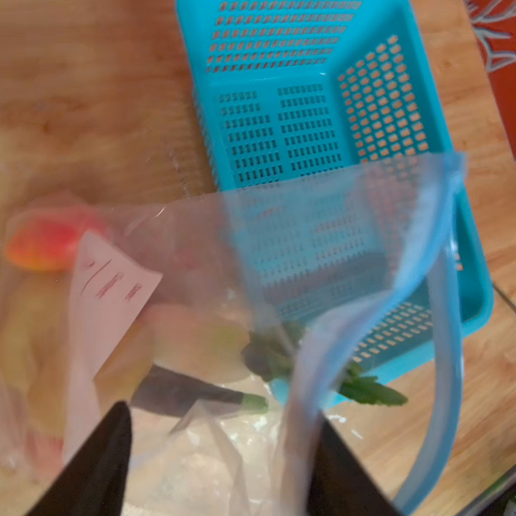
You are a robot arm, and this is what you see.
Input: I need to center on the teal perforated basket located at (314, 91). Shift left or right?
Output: right
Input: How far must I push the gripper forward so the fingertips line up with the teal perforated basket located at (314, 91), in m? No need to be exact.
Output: about 0.39 m
